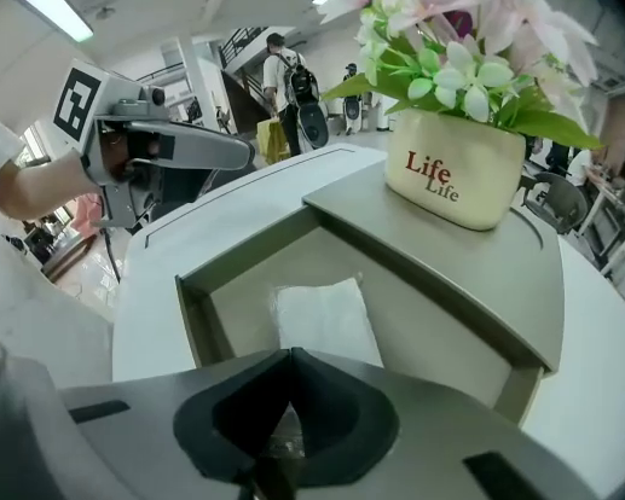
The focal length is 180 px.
What's the distance to the small package @ (318, 321) from the camera position?
A: 0.130m B: 0.203m

A

Depth of the point at (424, 179) from the viewer?
A: 0.453m B: 0.832m C: 0.247m D: 0.134m

D

How far off is the point at (215, 352) from whoever took this picture?
A: 0.117m B: 0.207m C: 0.367m D: 0.066m

A

Checking: how far is the point at (224, 275) from my camera right now?
A: 0.309m B: 0.159m C: 0.602m

B

Let me know how far beyond the point at (443, 341) the point at (166, 222) sits along the viewing direction.
A: 0.182m B: 0.105m C: 0.035m D: 0.061m

A

Depth estimate for the point at (417, 358), please.
A: 0.165m B: 0.106m C: 0.044m D: 0.068m

B

